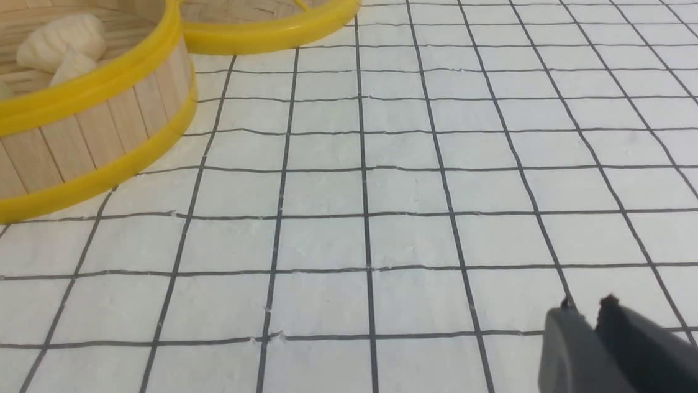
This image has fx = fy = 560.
- camera depth of the steamer at column 71, row 138: 29.9 centimeters
- the yellow-rimmed woven lid at column 269, row 31 distance from lens: 43.9 centimeters
- which farther point column 506, row 323 vs point column 358, row 73: point column 358, row 73
- estimated depth of point column 369, row 193: 31.8 centimeters
- depth order point column 344, row 189 vs point column 584, row 359 - farther: point column 344, row 189
- point column 571, row 346 depth from viewpoint: 9.1 centimeters
- estimated depth of point column 571, row 354: 9.0 centimeters
